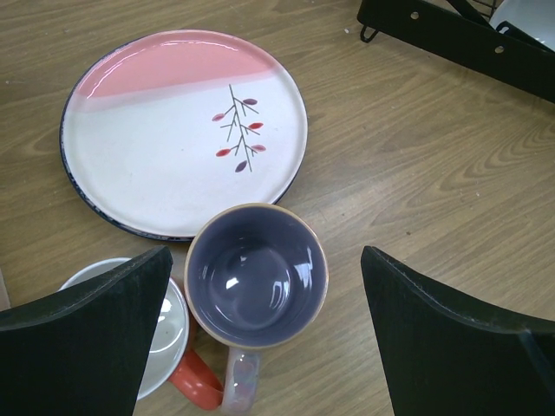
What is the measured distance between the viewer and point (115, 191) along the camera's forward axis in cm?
27.4

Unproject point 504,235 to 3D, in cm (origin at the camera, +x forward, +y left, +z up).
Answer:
(35.4, -23.6, -2.4)

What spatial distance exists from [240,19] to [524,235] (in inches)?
15.62

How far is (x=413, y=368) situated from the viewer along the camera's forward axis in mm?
94

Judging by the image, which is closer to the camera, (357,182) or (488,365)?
(488,365)

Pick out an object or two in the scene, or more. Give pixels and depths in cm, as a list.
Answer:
- purple-inside mug [255, 282]: 30.3 cm

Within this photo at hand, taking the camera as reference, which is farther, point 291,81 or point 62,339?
point 291,81

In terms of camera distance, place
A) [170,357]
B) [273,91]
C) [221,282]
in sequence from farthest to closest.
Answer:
1. [273,91]
2. [221,282]
3. [170,357]

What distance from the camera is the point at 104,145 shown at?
0.287m

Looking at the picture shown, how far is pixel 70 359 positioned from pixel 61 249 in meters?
0.262

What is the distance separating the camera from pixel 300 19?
0.405 meters

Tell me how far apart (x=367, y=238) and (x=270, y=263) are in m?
0.101

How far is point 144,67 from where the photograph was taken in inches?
12.51

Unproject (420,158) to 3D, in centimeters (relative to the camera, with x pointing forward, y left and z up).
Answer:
(36.9, -15.3, 5.9)

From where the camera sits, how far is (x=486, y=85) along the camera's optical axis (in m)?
0.410

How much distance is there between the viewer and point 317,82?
38.1 centimetres

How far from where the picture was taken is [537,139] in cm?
39.6

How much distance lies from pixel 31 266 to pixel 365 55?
40.9 cm
